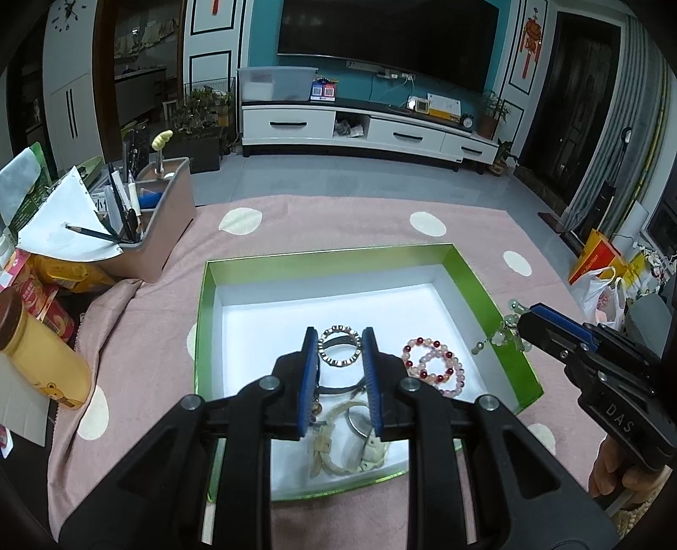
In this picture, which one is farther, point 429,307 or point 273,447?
point 429,307

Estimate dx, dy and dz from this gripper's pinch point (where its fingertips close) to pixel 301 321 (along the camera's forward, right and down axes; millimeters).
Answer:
(145, -40, 23)

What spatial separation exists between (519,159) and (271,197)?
2.913 m

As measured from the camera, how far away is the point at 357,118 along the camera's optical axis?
161.8 cm

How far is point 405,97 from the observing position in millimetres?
1678

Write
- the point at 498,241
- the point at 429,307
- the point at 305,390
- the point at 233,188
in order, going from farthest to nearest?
the point at 233,188 → the point at 498,241 → the point at 429,307 → the point at 305,390

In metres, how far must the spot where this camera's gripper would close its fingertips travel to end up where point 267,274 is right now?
0.144

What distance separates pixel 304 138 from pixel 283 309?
5.161ft

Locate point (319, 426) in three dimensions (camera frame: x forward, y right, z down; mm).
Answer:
(196, -16, 138)

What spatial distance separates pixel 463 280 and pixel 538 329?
161 mm

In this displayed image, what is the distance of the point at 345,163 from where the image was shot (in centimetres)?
166.6

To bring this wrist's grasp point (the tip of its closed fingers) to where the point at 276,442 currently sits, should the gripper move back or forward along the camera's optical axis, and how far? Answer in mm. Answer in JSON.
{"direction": "forward", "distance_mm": 52}

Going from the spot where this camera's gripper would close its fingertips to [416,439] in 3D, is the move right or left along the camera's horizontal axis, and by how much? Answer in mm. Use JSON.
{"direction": "right", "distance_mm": 21}

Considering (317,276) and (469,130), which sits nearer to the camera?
(317,276)

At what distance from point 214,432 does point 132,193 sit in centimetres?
32.6

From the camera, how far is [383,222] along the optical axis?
434 millimetres

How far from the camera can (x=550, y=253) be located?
1.307m

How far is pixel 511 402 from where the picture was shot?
19.7 centimetres

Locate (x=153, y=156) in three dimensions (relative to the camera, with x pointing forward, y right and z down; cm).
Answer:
(158.1, -150.5, -91.4)

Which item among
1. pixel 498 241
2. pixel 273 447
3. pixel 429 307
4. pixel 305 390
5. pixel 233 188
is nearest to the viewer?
pixel 305 390

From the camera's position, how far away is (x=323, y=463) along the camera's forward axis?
0.565 ft

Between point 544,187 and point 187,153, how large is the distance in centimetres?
308.3

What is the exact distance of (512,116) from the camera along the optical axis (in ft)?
5.856

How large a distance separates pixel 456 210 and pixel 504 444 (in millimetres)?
526

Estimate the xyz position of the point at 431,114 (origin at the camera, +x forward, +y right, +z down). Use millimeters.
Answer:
(1736, 751, -1241)

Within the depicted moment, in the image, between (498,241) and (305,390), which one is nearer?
(305,390)

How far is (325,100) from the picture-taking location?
146.3cm
